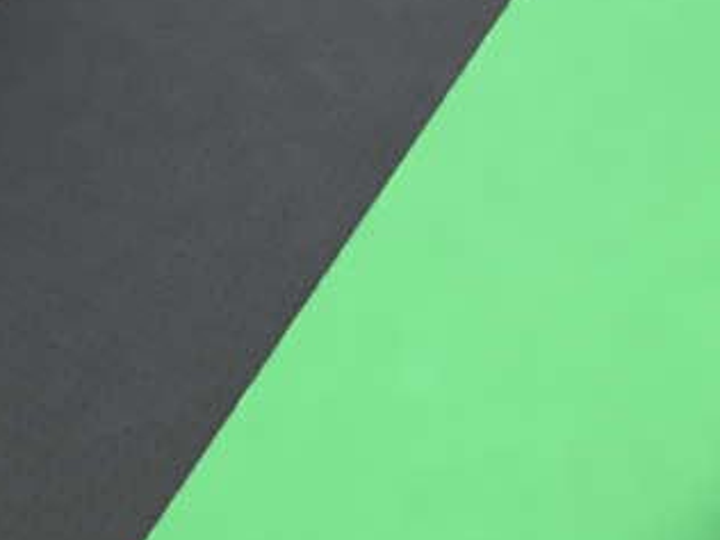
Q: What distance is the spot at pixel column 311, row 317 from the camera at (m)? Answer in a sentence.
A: From the lens, the spot at pixel column 311, row 317 is about 0.220 metres away.
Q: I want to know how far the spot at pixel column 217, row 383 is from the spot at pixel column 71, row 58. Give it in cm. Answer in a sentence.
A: The actual distance between the spot at pixel column 217, row 383 and the spot at pixel column 71, row 58 is close to 75.4 centimetres.
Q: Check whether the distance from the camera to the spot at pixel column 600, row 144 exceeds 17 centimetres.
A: Yes.
